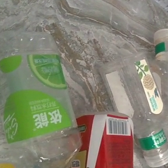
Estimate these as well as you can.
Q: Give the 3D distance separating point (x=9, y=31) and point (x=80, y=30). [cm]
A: 10.1
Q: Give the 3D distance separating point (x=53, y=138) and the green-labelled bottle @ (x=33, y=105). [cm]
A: 3.4
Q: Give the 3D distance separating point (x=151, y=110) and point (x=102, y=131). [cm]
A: 9.6
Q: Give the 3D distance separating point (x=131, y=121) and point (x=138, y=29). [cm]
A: 22.6
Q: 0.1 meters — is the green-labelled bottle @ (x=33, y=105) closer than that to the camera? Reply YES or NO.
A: NO
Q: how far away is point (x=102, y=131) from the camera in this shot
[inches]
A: 9.0
